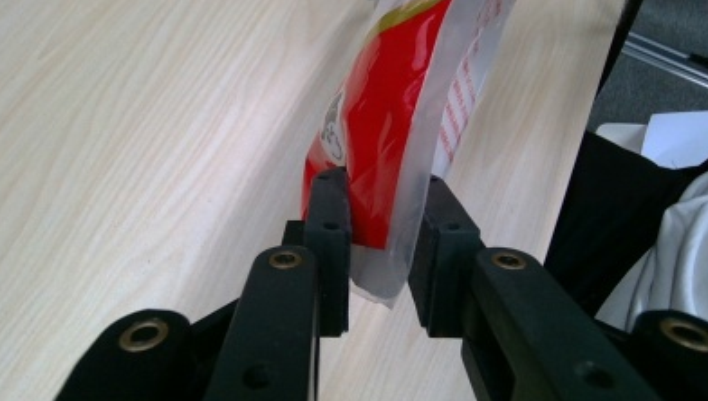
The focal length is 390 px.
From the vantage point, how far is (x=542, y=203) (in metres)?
0.30

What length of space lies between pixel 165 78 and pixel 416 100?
0.963 ft

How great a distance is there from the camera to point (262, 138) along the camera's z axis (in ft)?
1.00

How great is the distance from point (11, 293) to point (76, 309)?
45 mm

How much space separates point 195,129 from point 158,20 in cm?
11.4

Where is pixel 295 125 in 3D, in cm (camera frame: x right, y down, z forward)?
(-4.7, -5.9, 31.1)

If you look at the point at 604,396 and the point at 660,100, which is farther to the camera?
the point at 660,100

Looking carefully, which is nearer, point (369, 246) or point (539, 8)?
point (369, 246)

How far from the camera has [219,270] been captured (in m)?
0.27

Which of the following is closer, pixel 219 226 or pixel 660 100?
pixel 219 226

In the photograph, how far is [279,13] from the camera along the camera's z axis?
1.137ft

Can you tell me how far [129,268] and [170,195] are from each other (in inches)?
2.25

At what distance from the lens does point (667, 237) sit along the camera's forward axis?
1.095 feet

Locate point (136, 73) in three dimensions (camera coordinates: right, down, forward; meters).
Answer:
(-0.178, -0.104, 0.316)

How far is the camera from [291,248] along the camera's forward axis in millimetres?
80

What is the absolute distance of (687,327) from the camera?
0.207ft

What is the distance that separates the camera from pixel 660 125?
0.94 metres

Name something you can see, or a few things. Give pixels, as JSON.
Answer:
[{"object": "bag", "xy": [391, 121]}]
